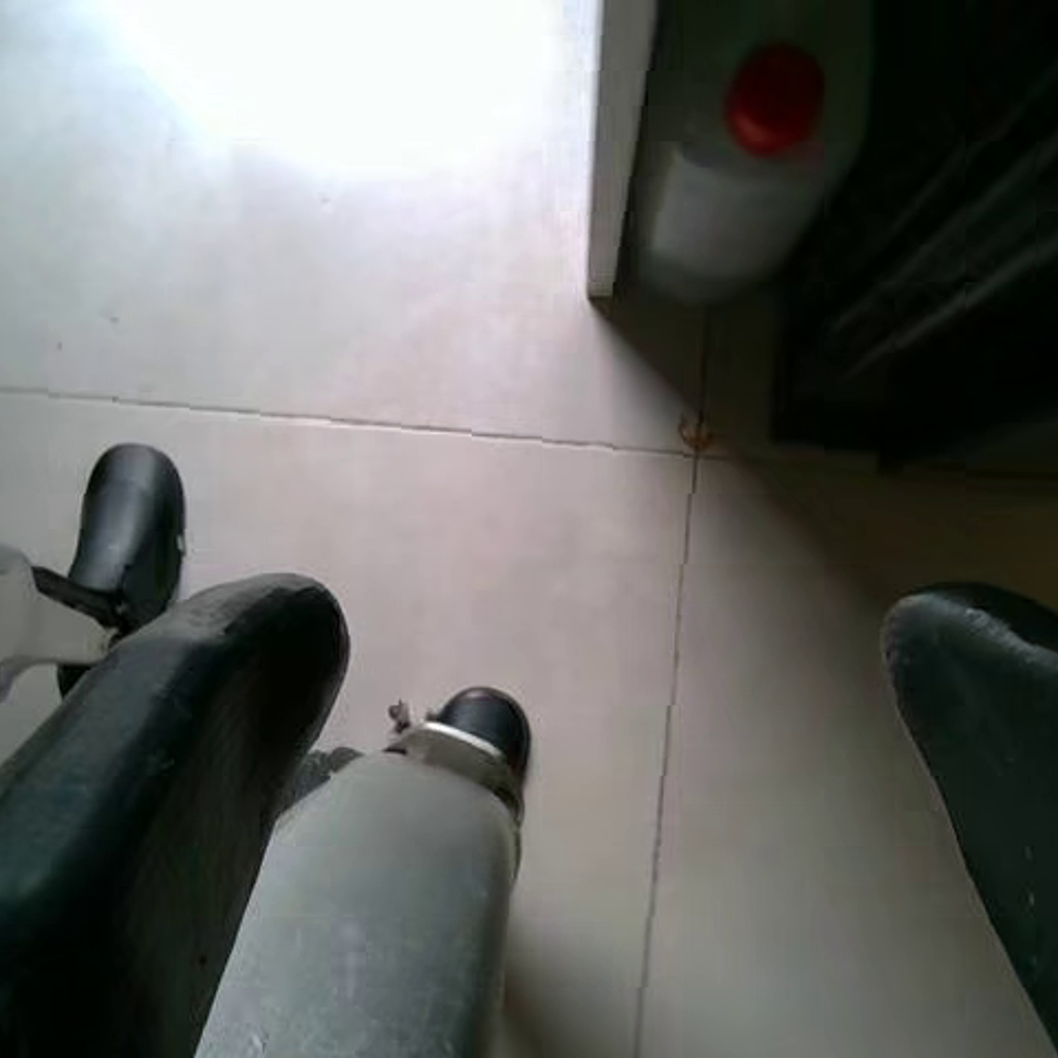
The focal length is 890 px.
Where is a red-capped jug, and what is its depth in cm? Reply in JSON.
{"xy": [730, 166], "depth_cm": 43.2}
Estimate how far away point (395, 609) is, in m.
0.629
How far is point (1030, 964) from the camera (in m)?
0.077
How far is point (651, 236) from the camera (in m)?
0.558
